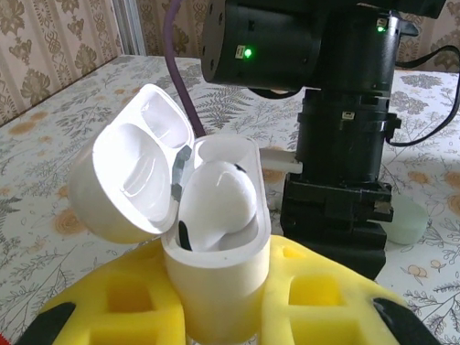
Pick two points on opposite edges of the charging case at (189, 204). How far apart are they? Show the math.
Real span: about 4.3 cm
Edges: (111, 122), (264, 282)
Apparent span = sqrt((264 - 111)^2 + (282 - 122)^2) = 221 px
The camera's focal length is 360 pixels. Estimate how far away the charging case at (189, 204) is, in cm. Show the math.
Distance from the camera = focal length * real span / apparent span = 360 * 4.3 / 221 = 7.0 cm
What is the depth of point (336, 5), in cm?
19.8
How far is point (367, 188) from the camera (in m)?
0.22
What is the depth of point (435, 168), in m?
0.40
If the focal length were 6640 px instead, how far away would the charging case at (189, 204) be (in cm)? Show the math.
Distance from the camera = focal length * real span / apparent span = 6640 * 4.3 / 221 = 129.2 cm
